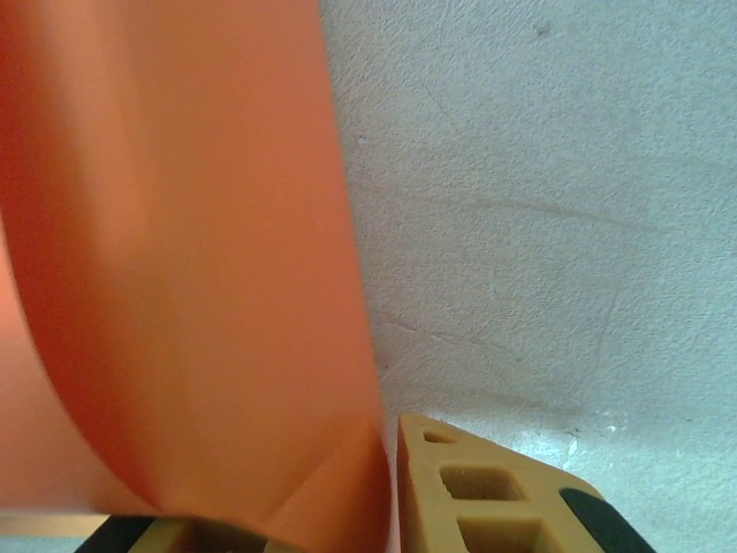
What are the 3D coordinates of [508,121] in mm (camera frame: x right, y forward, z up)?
(30, 94, 32)

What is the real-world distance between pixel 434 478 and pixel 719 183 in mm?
79

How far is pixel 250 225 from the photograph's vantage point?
0.203 feet

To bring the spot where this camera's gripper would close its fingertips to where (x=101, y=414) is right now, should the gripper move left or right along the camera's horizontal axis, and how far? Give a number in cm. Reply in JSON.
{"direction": "left", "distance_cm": 2.9}

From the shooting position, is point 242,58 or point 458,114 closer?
point 242,58

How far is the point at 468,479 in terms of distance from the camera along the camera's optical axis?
73 mm

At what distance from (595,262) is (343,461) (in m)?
0.07

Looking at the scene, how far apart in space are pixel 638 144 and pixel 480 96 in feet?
0.11

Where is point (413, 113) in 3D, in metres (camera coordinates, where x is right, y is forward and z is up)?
(0.010, 0.098, 0.035)

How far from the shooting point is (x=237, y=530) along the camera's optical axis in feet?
0.20

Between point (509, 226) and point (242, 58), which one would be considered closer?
point (242, 58)

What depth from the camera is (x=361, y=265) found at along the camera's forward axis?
107 mm

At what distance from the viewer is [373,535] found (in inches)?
3.28

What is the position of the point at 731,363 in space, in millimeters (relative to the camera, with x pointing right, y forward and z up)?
(76, 94, -19)

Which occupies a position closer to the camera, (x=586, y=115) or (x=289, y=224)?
(x=289, y=224)

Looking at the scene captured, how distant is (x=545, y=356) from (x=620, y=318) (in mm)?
18

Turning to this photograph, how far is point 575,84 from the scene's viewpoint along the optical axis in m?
0.09

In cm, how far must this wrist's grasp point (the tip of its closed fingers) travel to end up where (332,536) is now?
2.6

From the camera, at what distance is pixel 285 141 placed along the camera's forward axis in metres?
0.07

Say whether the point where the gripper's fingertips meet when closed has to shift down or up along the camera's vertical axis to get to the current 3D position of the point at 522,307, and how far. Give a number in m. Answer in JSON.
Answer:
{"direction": "up", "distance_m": 0.026}

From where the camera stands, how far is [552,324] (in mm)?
100

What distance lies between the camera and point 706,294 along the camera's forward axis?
92 millimetres

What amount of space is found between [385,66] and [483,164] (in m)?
0.03

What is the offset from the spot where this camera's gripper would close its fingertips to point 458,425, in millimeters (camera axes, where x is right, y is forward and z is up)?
(22, 16, -3)

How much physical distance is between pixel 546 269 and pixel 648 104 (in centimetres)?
3.7
